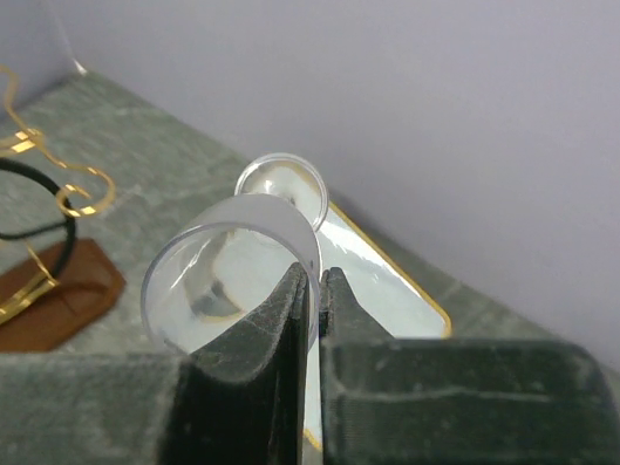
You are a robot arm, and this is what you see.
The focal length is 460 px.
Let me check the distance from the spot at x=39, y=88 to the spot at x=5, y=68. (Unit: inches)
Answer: approximately 3.3 in
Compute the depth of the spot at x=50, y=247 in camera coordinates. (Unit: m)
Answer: approximately 0.655 m
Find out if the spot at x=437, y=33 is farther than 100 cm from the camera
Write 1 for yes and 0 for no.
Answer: 0
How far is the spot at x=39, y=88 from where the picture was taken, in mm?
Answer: approximately 861 mm
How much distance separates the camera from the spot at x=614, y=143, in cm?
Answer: approximately 38.8 cm
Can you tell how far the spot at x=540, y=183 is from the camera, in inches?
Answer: approximately 18.4 in
